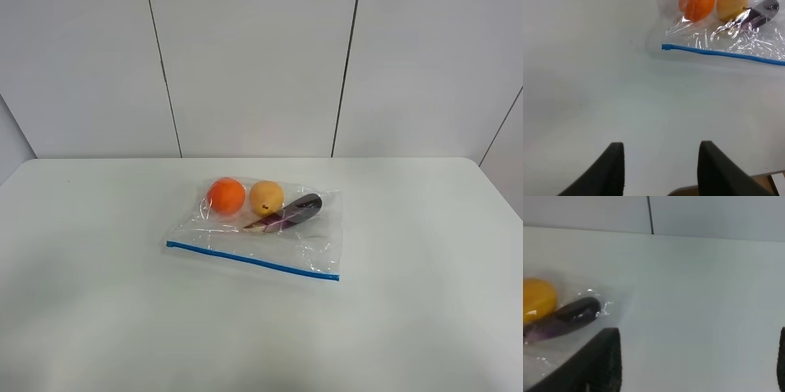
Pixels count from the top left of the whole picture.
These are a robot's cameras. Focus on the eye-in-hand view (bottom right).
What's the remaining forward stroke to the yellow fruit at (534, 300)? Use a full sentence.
In the pointing direction, the distance still to close between the jaws and the yellow fruit at (534, 300) is 32.4 cm.
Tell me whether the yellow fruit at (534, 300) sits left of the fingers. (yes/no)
Yes.
